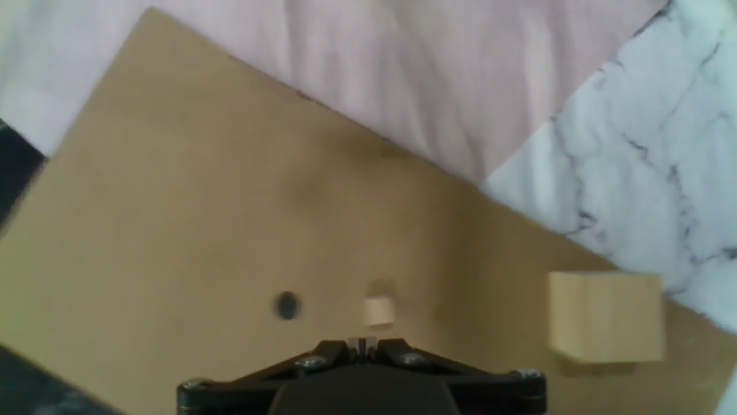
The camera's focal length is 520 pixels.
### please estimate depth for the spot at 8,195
42.1 cm.

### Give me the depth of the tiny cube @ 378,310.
Around 40.1 cm.

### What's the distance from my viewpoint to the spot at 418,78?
Around 44.2 cm.

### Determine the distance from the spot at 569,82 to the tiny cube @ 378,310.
approx 25.2 cm

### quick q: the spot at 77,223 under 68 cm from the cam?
yes

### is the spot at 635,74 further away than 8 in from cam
yes

